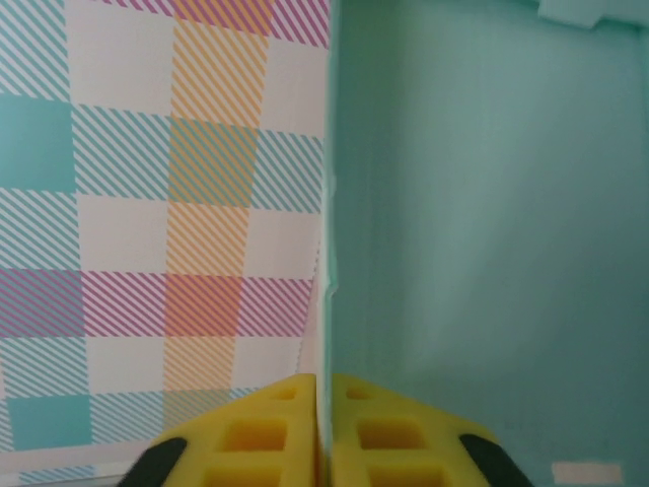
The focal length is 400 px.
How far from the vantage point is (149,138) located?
39.3 cm

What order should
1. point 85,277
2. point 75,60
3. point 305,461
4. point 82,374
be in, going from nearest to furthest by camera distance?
point 305,461 < point 75,60 < point 85,277 < point 82,374

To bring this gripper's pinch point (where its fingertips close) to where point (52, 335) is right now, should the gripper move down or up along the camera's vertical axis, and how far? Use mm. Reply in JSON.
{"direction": "down", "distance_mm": 68}

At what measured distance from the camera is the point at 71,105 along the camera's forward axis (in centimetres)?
36.5

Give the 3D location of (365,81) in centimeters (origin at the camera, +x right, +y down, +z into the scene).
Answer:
(1.6, -5.6, 13.6)

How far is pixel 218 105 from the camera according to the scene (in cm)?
39.5

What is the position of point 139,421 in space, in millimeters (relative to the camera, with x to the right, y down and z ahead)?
(-241, 238, 531)

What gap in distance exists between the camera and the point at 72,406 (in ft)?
1.627

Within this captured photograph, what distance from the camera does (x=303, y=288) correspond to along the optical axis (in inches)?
19.91

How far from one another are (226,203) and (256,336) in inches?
7.26

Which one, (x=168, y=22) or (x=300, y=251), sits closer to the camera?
(x=168, y=22)

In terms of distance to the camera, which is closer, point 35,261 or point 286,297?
point 35,261

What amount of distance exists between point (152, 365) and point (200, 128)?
30.2 cm

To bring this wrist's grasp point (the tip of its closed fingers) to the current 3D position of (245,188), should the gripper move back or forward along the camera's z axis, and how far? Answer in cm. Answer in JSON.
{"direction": "forward", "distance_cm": 34.3}

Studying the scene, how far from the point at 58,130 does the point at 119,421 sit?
1.229 ft

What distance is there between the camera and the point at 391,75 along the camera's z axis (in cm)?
13.6

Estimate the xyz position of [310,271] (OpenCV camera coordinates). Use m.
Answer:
(-0.010, 0.033, 0.499)

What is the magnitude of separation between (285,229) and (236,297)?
0.105 m

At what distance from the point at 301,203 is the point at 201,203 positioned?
0.365 feet

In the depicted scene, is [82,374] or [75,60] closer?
[75,60]

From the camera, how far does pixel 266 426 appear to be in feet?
0.232

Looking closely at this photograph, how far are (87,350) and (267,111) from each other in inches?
13.77

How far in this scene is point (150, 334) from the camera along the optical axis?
0.482m

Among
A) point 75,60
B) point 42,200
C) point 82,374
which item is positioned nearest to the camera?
point 75,60

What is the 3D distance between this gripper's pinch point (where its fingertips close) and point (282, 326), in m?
0.438

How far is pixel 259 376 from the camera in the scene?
548 millimetres

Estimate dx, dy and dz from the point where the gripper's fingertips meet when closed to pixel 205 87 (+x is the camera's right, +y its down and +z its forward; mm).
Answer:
(-111, -188, 293)
